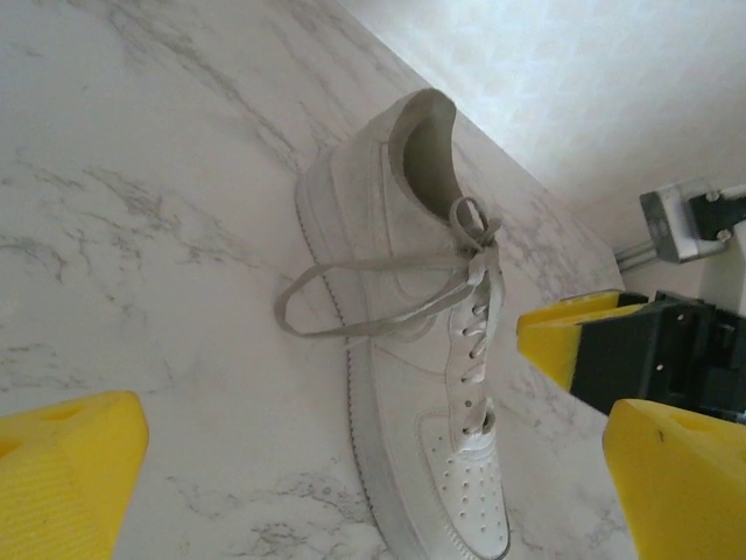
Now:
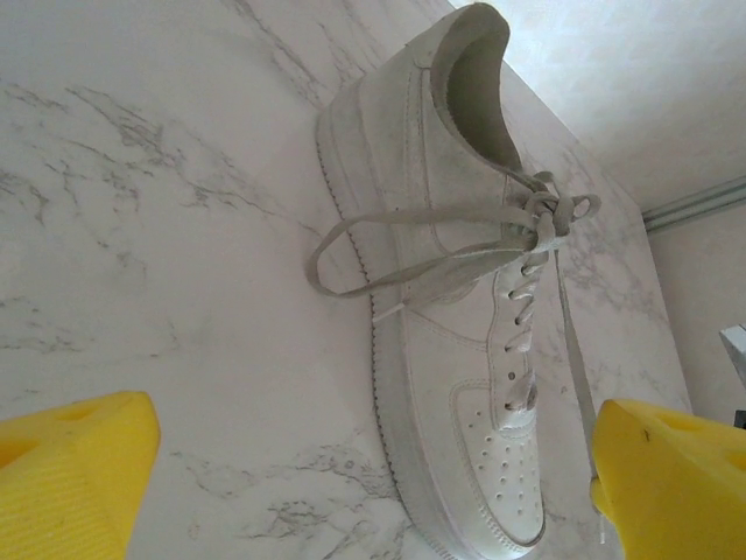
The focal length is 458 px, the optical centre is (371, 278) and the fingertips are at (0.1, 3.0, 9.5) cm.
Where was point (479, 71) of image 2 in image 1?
[432, 143]
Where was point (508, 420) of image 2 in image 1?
[466, 443]
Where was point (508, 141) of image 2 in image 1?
[461, 200]
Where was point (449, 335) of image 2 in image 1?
[412, 369]
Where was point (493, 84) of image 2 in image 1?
[445, 153]
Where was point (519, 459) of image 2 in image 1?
[479, 479]
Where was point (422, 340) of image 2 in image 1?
[389, 374]
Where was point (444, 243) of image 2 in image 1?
[405, 288]
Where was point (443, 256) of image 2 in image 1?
[404, 299]
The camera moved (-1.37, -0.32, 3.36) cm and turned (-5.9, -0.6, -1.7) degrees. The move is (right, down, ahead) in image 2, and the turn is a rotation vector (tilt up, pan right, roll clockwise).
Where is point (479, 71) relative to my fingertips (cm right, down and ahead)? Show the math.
Same point in image 1: (432, 143)
Lens distortion: small
With the camera's turn undone = (432, 143) rotated by (5.9, 0.6, 1.7) degrees = (444, 92)
Shift in x = 444 − 479 = -35 px
Pixels from centre = 444 − 371 = 73 px
Depth = (focal length × move right − pixels from centre × move ahead) ÷ shift = (458 × (-1.37) − 73 × 3.36) ÷ (-35) = (-627.46 − 245.28) ÷ (-35) = -872.74 ÷ (-35) = 24.9 cm
Right of the camera = (x − centre x) × depth ÷ focal length = (479 − 371) × 24.9 ÷ 458 = 5.9 cm
Down from the camera = (y − centre y) × depth ÷ focal length = (71 − 278) × 24.9 ÷ 458 = -11.3 cm
From the fingertips = (right, down, depth) − fingertips = (5.9, -11.3, 24.9) − (0.1, 3.0, 9.5) = (5.8, -14.3, 15.4) cm
Is that point where the fingertips would close? no
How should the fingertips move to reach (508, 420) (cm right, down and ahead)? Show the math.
Same point in image 1: (466, 443)
Lens distortion: small
With the camera's turn undone = (466, 443) rotated by (5.9, 0.6, 1.7) degrees = (464, 394)
Shift in x = 464 − 508 = -44 px
Pixels from centre = 464 − 371 = 93 px
Depth = (focal length × move right − pixels from centre × move ahead) ÷ shift = (458 × (-1.37) − 93 × 3.36) ÷ (-44) = (-627.46 − 312.48) ÷ (-44) = -939.94 ÷ (-44) = 21.4 cm
Right of the camera = (x − centre x) × depth ÷ focal length = (508 − 371) × 21.4 ÷ 458 = 6.4 cm
Down from the camera = (y − centre y) × depth ÷ focal length = (420 − 278) × 21.4 ÷ 458 = 6.6 cm
From the fingertips = (right, down, depth) − fingertips = (6.4, 6.6, 21.4) − (0.1, 3.0, 9.5) = (6.3, 3.6, 11.9) cm
Is that point where the fingertips would close? no
